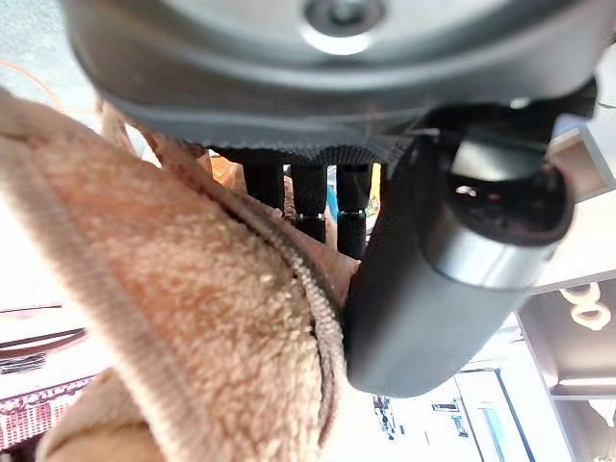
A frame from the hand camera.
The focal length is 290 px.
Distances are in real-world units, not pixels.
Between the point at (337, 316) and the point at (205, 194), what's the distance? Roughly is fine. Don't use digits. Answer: five centimetres
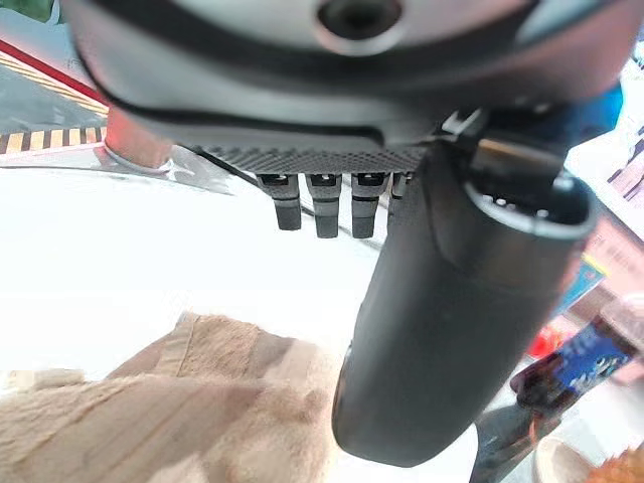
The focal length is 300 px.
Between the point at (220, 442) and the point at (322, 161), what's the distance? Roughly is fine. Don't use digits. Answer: eleven centimetres
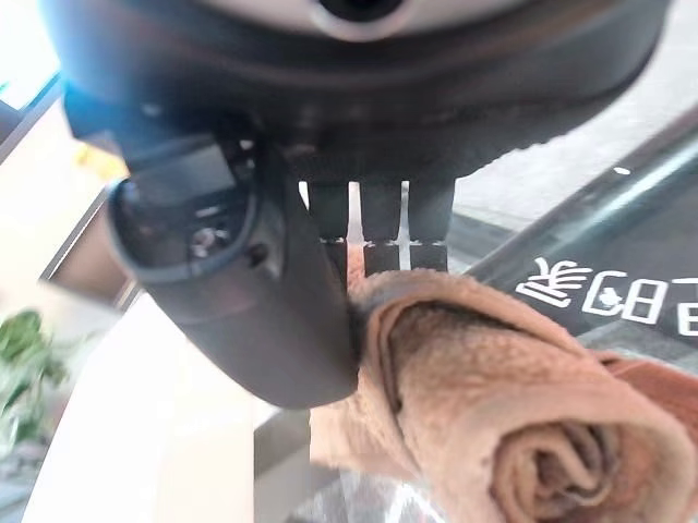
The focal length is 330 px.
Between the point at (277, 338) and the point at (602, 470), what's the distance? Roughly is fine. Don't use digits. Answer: seven centimetres
